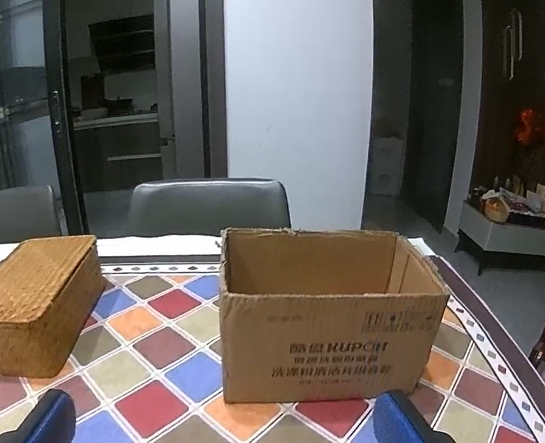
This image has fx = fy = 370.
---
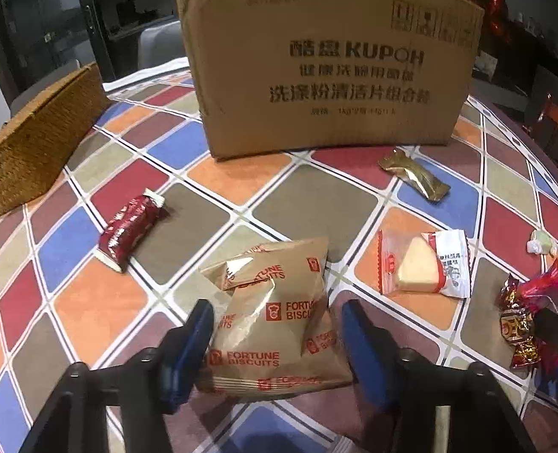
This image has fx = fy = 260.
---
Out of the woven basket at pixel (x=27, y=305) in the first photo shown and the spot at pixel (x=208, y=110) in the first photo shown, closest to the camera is the woven basket at pixel (x=27, y=305) in the first photo shown.
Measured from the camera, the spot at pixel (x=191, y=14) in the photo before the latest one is 4.6 feet away.
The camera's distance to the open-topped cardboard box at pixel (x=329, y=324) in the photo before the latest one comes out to 1.1 feet.
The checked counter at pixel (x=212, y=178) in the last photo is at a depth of 0.7 feet.
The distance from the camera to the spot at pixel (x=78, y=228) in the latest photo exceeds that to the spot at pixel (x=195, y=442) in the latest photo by 0.3 feet.
